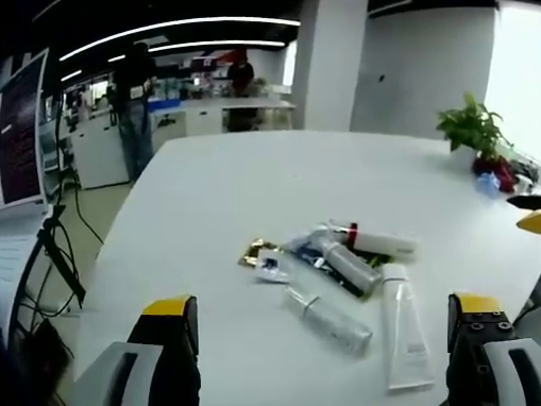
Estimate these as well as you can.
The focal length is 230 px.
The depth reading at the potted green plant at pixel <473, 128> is 25.8 inches.
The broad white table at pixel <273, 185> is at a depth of 22.6 inches.
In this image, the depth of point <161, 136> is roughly 137.5 inches.
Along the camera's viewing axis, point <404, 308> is 8.9 inches out.
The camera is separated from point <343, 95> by 101.2 inches.
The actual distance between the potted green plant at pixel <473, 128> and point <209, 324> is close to 45.8 inches.
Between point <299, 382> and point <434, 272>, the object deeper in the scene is point <434, 272>.
